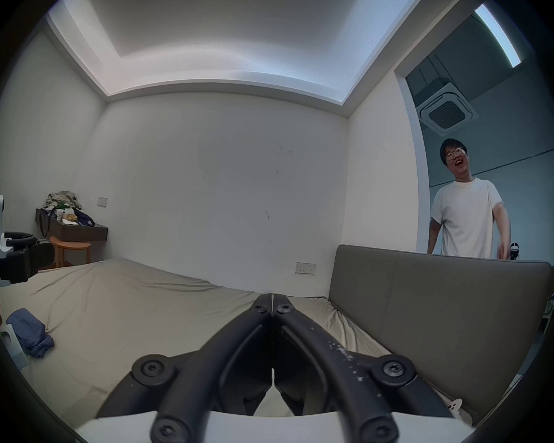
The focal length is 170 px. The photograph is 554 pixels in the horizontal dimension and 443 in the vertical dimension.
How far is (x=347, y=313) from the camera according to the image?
1036mm

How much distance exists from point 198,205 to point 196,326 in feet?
3.225

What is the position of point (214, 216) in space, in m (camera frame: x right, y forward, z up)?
(-0.518, 1.387, 0.040)

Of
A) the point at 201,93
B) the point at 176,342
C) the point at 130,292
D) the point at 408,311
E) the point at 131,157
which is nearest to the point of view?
the point at 176,342

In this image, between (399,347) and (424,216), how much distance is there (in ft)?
2.135

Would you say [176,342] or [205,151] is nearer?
[176,342]

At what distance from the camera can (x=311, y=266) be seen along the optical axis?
56.95 inches

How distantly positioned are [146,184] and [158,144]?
0.422 m

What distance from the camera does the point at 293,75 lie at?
1511mm

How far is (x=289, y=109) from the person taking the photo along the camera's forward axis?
154.0cm

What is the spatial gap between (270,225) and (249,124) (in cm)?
98.1

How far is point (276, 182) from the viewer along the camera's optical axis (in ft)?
4.812

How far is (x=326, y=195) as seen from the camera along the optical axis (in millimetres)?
1508

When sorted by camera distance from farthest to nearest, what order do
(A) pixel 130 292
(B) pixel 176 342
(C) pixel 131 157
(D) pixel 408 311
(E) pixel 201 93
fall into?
1. (E) pixel 201 93
2. (C) pixel 131 157
3. (A) pixel 130 292
4. (D) pixel 408 311
5. (B) pixel 176 342

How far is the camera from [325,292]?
4.726 ft

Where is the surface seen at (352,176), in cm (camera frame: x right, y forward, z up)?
(68.7, 146.0, 41.0)

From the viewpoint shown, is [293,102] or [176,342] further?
[293,102]

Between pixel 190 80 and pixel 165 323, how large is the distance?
210.8cm

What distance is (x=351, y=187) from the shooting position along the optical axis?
1.452m

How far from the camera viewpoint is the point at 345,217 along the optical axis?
1.488 m

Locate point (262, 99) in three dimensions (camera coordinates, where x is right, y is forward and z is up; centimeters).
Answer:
(-15.3, 151.8, 127.1)

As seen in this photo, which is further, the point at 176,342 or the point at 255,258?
the point at 255,258

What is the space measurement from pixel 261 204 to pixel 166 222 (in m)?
0.856
